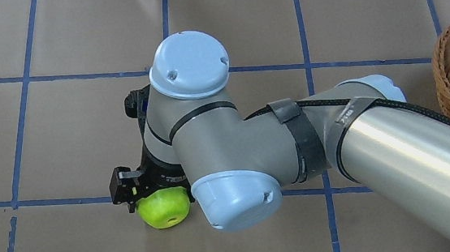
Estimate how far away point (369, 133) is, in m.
0.480
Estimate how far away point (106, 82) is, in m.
0.984
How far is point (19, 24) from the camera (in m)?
1.045
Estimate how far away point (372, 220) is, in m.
0.853
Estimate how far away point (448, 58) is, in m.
0.916
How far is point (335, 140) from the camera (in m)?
0.516
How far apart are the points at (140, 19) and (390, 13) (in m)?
0.446
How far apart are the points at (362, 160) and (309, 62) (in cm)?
55.0
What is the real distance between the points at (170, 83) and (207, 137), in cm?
6.4
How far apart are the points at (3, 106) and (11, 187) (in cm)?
16.2
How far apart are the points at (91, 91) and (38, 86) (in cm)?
9.4
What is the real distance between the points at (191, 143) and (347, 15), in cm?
62.5
